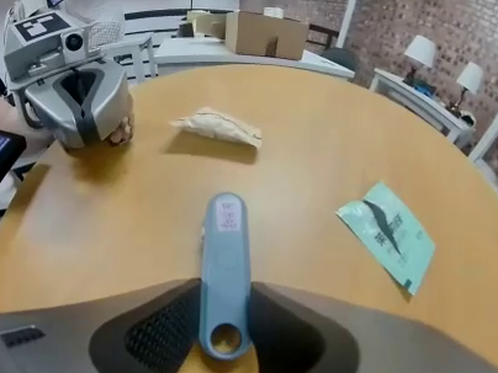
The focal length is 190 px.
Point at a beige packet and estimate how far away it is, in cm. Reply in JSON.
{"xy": [220, 127], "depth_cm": 18.5}
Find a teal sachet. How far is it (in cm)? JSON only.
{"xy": [390, 233], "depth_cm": 13.3}
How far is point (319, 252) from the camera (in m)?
0.132
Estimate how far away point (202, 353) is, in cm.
8.5
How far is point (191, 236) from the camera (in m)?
0.131
